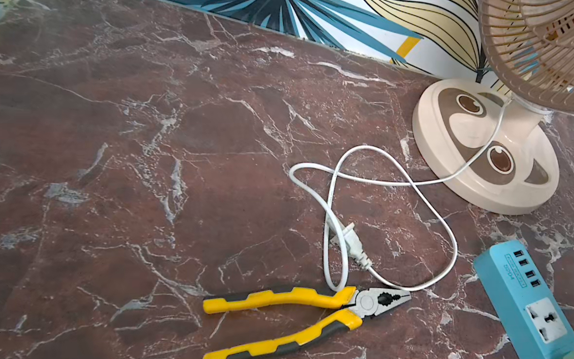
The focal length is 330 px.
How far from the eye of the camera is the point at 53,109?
0.375m

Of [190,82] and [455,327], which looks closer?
[455,327]

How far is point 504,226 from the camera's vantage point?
0.355 metres

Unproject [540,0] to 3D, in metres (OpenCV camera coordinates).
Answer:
(0.245, -0.164, 0.281)

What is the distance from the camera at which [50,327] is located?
0.267 metres

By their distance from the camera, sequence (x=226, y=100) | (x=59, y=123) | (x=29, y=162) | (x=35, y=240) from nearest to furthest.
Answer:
(x=35, y=240) → (x=29, y=162) → (x=59, y=123) → (x=226, y=100)

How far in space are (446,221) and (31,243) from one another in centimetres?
38.0

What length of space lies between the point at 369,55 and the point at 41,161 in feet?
1.419

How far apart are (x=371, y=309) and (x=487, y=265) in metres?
0.139

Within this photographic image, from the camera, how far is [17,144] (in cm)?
34.8

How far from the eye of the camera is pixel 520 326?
0.265 metres

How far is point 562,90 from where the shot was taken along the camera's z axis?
25.7 centimetres

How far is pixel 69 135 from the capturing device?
0.360 metres

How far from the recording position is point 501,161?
0.375 m

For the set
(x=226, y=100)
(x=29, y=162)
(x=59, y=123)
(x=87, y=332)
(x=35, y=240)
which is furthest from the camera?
(x=226, y=100)

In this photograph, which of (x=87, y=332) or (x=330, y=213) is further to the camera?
(x=330, y=213)

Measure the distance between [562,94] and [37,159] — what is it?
472mm

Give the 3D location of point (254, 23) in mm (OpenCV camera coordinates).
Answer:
(-42, -220, 530)

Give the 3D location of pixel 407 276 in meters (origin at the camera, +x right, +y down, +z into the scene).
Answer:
(0.121, 0.091, 0.308)

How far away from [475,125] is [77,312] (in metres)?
0.449

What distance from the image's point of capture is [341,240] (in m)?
0.305

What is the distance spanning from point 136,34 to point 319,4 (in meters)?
0.240

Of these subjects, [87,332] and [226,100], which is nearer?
[87,332]
